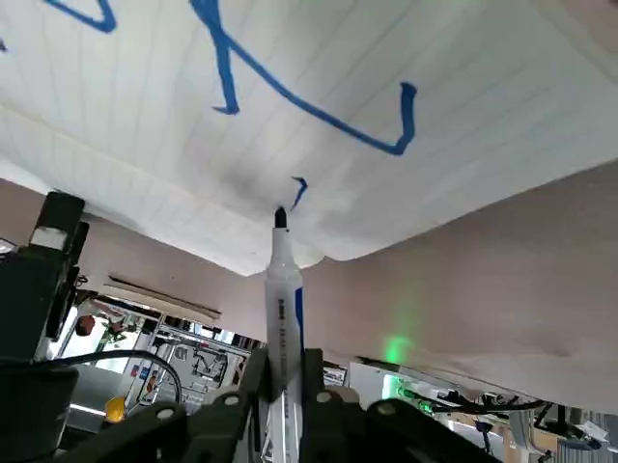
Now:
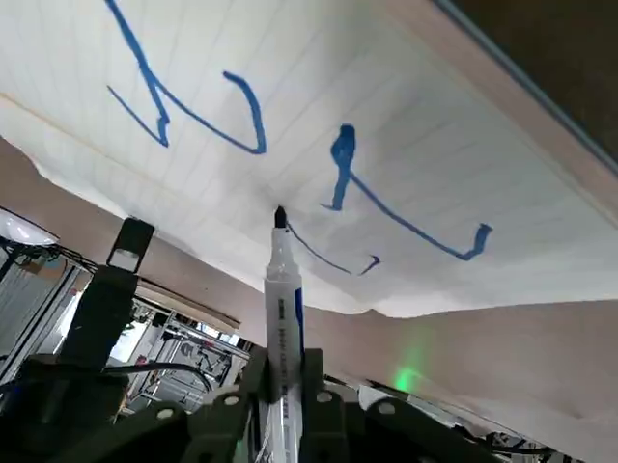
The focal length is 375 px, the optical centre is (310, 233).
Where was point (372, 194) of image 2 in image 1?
[266, 63]
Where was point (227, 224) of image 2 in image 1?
[142, 169]
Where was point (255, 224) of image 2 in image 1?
[168, 160]
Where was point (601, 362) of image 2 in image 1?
[580, 279]
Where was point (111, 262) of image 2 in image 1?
[32, 241]
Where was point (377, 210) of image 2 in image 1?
[281, 92]
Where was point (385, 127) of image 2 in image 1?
out of view
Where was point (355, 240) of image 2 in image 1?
[276, 153]
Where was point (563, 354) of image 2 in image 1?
[540, 278]
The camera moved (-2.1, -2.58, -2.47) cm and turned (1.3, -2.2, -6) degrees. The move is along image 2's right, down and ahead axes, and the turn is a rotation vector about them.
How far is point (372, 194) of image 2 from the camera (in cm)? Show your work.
In image 1: (266, 63)
Lens distortion: small
Corrected for the turn = (266, 63) rotated by (-1.3, 2.2, 6) degrees = (298, 71)
Parallax in y = 71 - 194 = -123 px
Pixels from centre = 71 - 233 = -162 px
Depth = (focal length · move down - pixels from centre · move ahead) / parallax = (375 · (-2.58) - (-162) · (-2.47)) / (-123) = (-967.5 - 400.14) / (-123) = -1367.64 / (-123) = 11.1 cm
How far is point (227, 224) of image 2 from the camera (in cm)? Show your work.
In image 1: (142, 169)
Lens distortion: small
Corrected for the turn = (142, 169) rotated by (-1.3, 2.2, 6) degrees = (167, 163)
Parallax in y = 163 - 224 = -61 px
Pixels from centre = 163 - 233 = -70 px
Depth = (focal length · move down - pixels from centre · move ahead) / parallax = (375 · (-2.58) - (-70) · (-2.47)) / (-61) = (-967.5 - 172.9) / (-61) = -1140.4 / (-61) = 18.7 cm
